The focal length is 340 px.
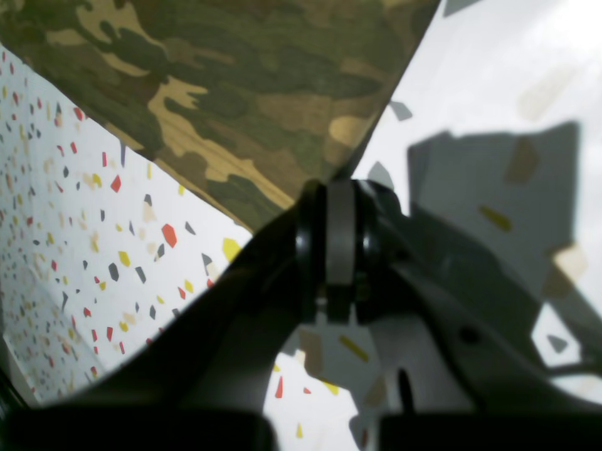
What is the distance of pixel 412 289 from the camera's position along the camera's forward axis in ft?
0.228

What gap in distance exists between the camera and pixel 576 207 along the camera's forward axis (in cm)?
7.7

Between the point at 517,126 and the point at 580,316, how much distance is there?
0.172 feet

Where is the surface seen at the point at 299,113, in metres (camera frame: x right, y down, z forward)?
(0.000, -0.040, 0.122)

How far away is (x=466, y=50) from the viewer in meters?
0.083

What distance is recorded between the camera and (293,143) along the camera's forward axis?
0.420 ft

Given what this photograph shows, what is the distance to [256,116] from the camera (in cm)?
13.6

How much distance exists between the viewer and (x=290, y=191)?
135 mm

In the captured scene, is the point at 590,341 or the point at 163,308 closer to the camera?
the point at 590,341

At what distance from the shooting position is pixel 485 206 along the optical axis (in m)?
0.089

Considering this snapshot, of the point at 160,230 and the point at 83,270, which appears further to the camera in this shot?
the point at 83,270

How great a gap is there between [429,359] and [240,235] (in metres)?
0.109

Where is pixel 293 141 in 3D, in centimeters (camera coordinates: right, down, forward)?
(-0.2, -3.1, 12.8)

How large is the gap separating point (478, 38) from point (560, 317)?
0.076m

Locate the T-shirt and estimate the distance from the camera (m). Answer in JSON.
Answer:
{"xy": [227, 107], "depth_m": 0.143}

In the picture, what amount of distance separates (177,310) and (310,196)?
141mm

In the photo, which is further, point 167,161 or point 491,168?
point 167,161

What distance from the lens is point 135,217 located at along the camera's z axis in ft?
0.675
